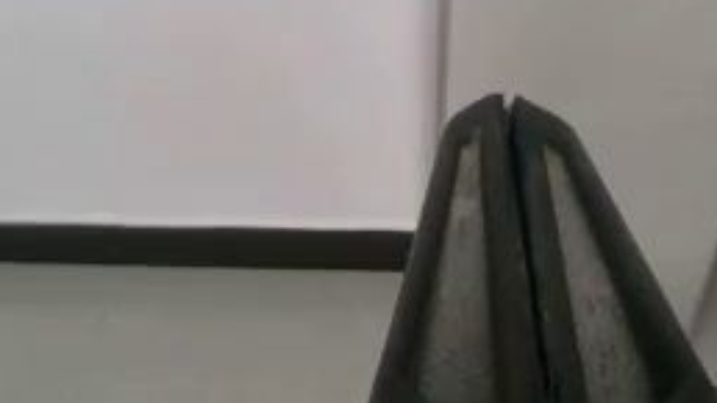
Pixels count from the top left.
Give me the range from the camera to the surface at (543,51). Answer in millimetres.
Roughly 587mm.
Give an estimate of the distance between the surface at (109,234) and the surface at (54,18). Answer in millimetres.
~301mm
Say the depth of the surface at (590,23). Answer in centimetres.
The depth is 57.1cm.
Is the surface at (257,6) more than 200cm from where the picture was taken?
no
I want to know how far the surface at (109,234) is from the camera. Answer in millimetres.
Looks like 1114mm.
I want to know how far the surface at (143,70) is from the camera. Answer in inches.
Somewhere near 37.3in.
